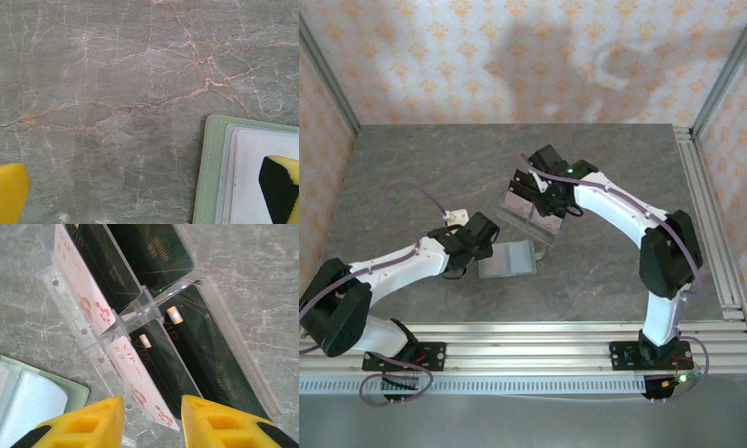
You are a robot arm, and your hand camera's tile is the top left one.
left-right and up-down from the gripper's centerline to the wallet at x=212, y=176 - 4.3cm right and 4.3cm down.
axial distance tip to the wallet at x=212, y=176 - 3.6cm.
